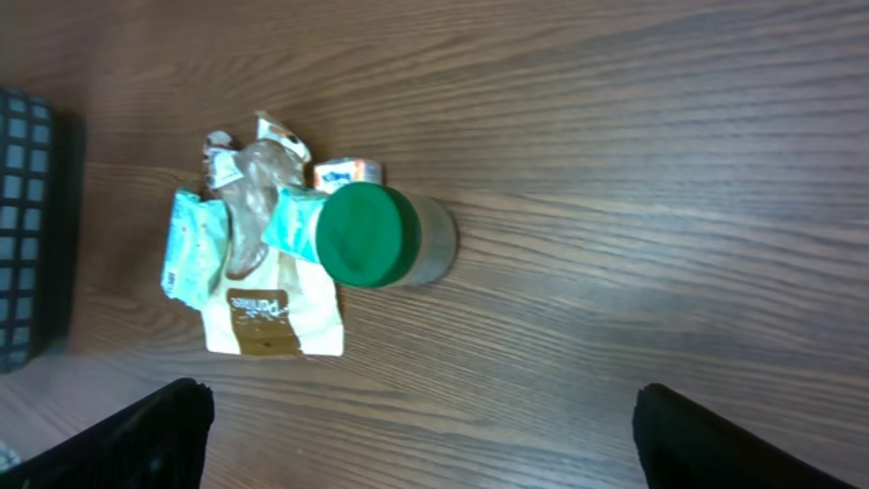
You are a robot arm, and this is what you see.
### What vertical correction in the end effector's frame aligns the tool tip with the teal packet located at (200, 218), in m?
down 0.079

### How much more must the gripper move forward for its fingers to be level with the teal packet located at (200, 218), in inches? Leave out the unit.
12.3

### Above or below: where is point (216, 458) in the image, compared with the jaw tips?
Below

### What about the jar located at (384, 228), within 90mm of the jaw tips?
Nope

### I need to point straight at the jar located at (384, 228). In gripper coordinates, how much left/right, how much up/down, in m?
left 0.028 / down 0.030

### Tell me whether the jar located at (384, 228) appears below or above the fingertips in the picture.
Above

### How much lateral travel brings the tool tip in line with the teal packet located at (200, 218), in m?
left 0.220

